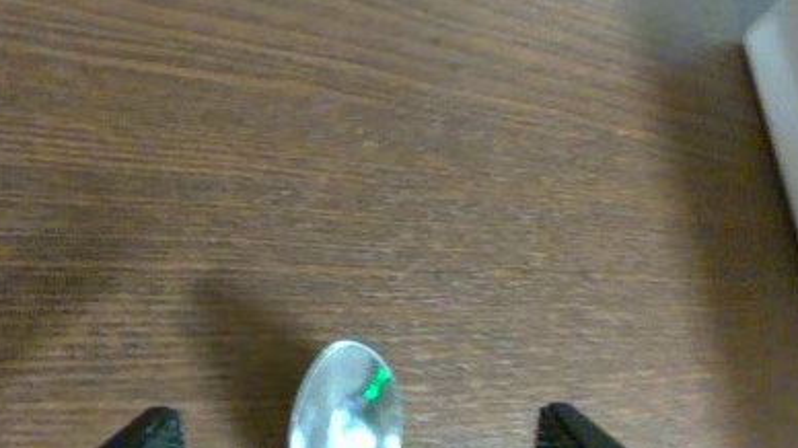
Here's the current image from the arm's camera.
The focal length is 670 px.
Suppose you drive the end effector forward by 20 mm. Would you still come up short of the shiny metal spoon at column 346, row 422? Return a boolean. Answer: true
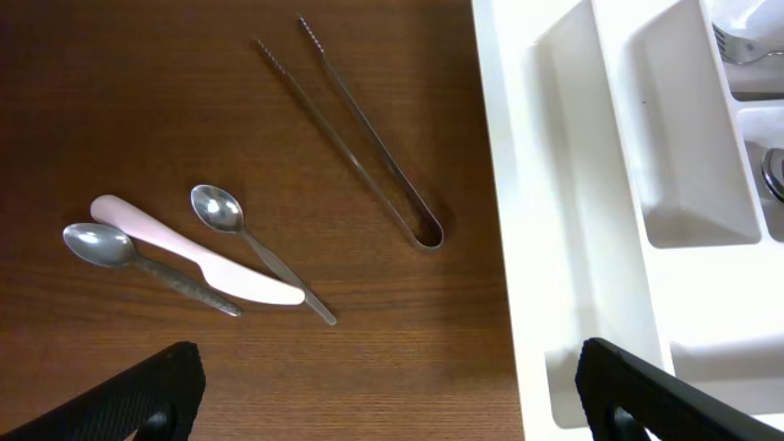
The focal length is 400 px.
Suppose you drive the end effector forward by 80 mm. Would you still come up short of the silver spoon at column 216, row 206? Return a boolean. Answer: true
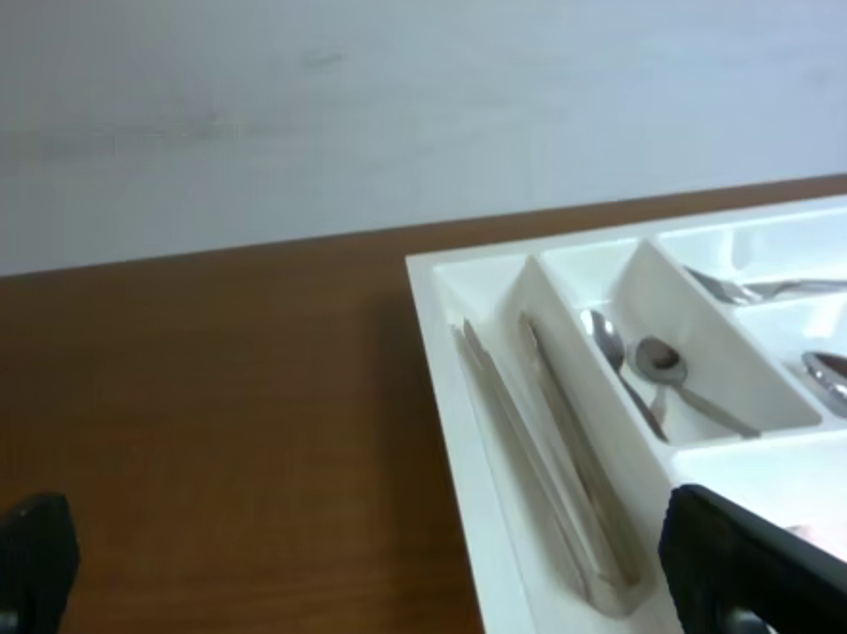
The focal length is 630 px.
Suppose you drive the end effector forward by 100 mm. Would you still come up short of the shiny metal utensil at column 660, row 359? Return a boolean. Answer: true
